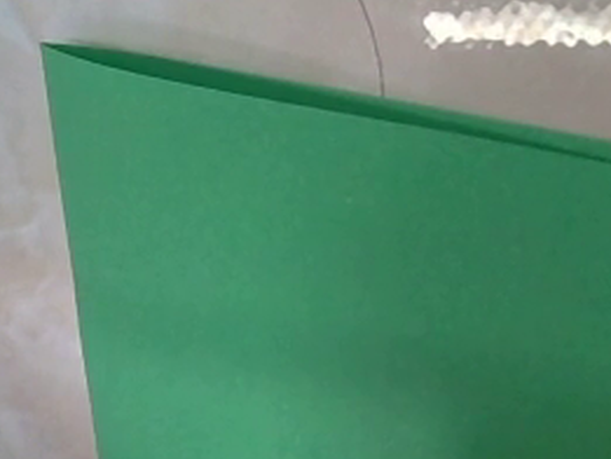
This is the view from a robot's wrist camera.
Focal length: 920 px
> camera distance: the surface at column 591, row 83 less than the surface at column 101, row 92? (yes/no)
Yes.
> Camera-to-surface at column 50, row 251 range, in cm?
12.7 cm.
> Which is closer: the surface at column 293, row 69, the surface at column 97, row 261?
The surface at column 293, row 69.
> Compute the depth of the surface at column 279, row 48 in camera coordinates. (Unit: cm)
8.9 cm.
